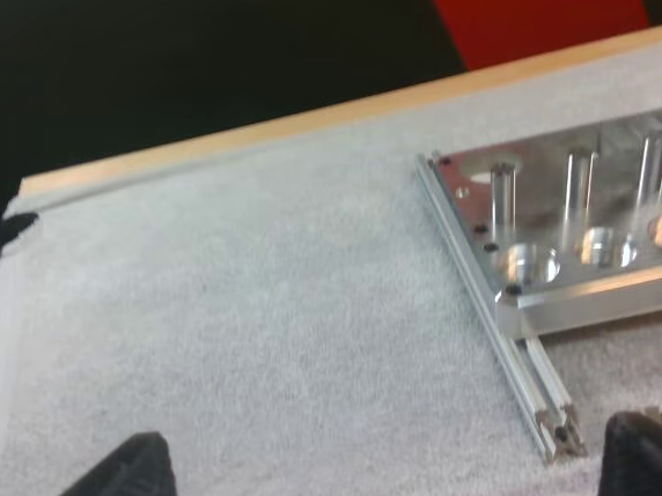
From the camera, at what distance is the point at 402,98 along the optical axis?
79.5 centimetres

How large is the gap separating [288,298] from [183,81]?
1.926ft

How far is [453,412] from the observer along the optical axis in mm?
450

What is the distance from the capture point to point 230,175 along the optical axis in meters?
0.72

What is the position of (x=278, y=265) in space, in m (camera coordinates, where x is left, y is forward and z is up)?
(0.044, 0.597, -0.015)

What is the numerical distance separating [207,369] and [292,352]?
0.204 feet

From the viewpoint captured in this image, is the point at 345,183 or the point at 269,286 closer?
the point at 269,286

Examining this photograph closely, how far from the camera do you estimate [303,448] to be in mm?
444

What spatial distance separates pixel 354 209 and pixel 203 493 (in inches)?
11.73

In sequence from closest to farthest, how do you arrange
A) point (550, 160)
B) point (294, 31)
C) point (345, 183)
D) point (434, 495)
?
point (434, 495), point (550, 160), point (345, 183), point (294, 31)

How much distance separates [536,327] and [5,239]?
1.666ft

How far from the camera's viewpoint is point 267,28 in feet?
3.37

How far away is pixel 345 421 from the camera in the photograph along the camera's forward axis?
0.46 metres

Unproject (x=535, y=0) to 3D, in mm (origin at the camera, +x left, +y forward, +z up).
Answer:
(-318, 1101, 385)

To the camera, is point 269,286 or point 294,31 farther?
point 294,31

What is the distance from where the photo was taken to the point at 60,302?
0.60 metres

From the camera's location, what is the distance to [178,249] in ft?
2.09

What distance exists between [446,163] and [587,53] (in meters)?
0.33

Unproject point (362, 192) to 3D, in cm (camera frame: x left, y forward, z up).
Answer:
(-3.0, 66.0, 5.2)

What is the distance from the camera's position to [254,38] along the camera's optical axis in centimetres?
103.2

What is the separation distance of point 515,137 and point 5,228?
20.04 inches

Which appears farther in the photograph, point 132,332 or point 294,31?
point 294,31

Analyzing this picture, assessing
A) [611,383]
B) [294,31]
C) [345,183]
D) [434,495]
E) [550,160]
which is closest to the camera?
[434,495]
